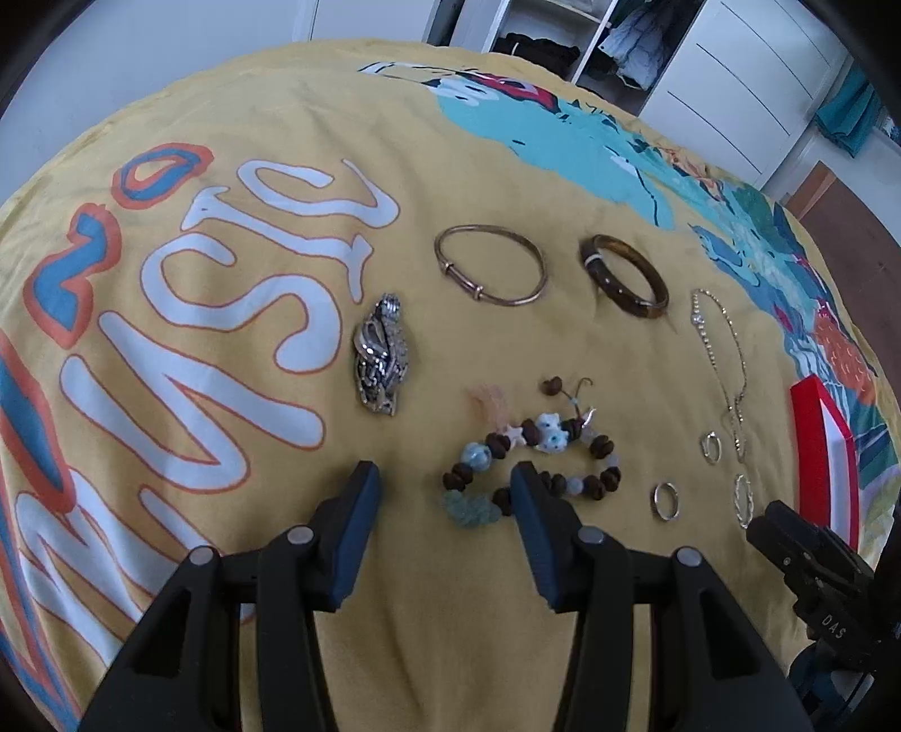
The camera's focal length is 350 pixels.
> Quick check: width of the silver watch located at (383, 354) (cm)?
Maybe 2.1 centimeters.
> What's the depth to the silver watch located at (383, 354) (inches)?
Around 5.1 inches.
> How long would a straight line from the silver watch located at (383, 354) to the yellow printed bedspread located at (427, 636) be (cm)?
It's about 10.1 centimeters.
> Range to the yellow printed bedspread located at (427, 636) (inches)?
Approximately 3.3 inches.
